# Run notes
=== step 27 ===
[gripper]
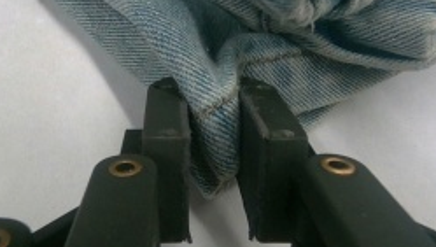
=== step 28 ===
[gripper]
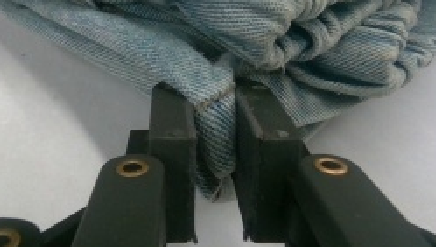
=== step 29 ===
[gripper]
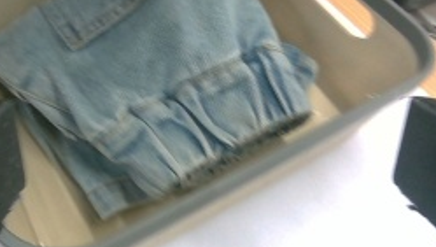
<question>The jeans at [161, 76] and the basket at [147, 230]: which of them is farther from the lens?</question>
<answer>jeans</answer>
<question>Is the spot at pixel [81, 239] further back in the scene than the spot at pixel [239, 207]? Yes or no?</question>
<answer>No</answer>
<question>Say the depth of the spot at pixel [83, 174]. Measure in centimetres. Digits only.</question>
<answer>21.7</answer>
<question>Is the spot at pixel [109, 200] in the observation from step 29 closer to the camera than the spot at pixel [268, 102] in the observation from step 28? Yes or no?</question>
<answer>No</answer>
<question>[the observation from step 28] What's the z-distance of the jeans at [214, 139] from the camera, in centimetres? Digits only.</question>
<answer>9.4</answer>
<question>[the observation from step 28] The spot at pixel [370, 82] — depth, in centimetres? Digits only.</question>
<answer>11.6</answer>
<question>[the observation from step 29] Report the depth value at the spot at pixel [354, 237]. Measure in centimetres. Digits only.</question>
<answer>26.4</answer>
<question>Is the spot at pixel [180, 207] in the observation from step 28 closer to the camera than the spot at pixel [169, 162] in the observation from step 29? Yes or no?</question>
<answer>Yes</answer>
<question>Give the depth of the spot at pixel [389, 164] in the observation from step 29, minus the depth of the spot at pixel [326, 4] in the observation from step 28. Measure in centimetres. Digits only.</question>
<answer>20.9</answer>
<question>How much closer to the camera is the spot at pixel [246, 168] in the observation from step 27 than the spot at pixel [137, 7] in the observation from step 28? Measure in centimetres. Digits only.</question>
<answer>2.7</answer>
